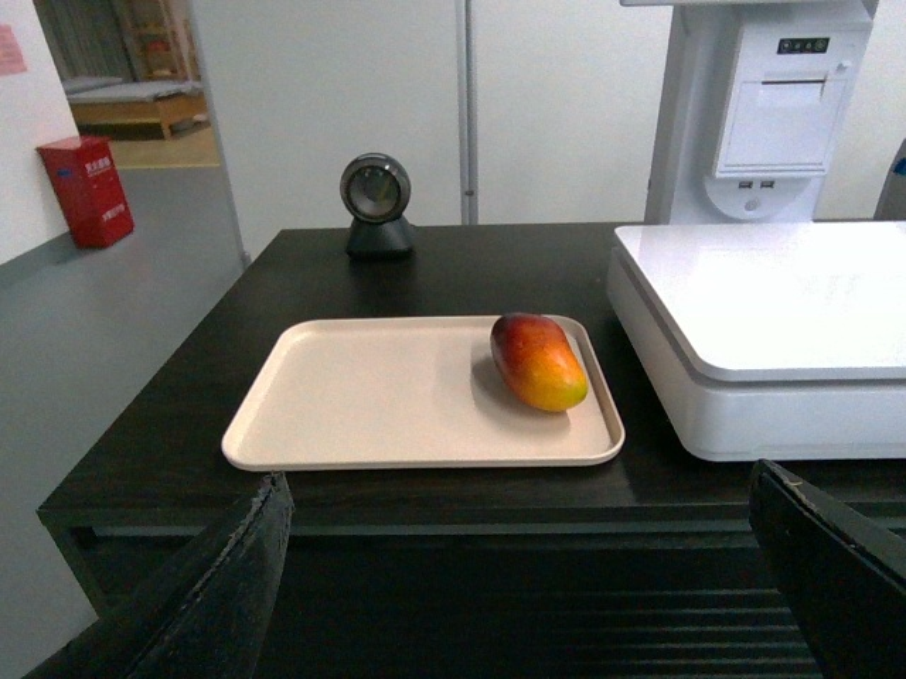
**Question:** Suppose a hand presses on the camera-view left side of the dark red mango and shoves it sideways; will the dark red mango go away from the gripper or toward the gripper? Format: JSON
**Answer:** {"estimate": "away from the gripper"}

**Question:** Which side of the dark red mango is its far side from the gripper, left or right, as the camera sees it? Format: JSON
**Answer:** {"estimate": "right"}

